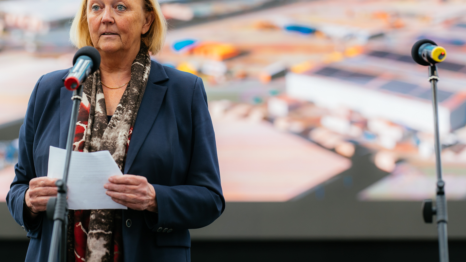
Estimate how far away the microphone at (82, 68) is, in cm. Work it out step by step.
Edges: (64, 84), (98, 51)
Physical size across the view ≈ 10.5 cm
Apparent size = √((98 - 64)² + (84 - 51)²) = 47 px
Focal length ≈ 1570 px
Depth = focal length × physical size / apparent size = 1570 × 10.5 / 47 = 350.7 cm
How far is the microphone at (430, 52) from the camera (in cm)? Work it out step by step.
Edges: (411, 52), (446, 52)
Physical size across the view ≈ 8.1 cm
Apparent size = 446 - 411 = 35 px
Depth = focal length × physical size / apparent size = 1570 × 8.1 / 35 = 363.3 cm
